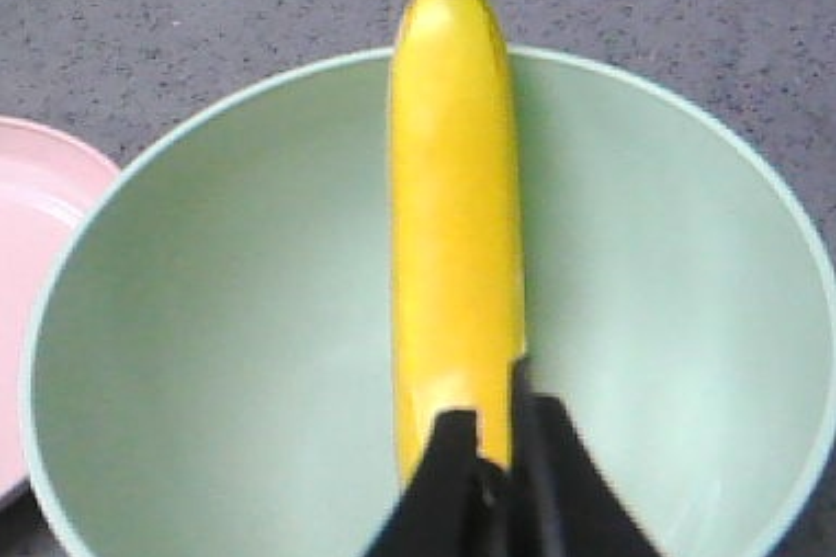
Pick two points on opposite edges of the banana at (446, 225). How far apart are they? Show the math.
True size ≈ 3.7 cm
Edge pixels: (392, 227), (519, 224)
Apparent size = √((519 − 392)² + (227 − 224)²) = 127 px
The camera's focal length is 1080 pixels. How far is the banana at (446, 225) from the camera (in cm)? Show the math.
Distance from the camera = focal length × true size ÷ apparent size = 1080 × 3.7 ÷ 127 = 31.5 cm
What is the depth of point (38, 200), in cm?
41.4
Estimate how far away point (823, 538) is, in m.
0.32
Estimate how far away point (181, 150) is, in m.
0.31
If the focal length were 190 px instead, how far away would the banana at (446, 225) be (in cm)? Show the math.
Distance from the camera = focal length × true size ÷ apparent size = 190 × 3.7 ÷ 127 = 5.5 cm
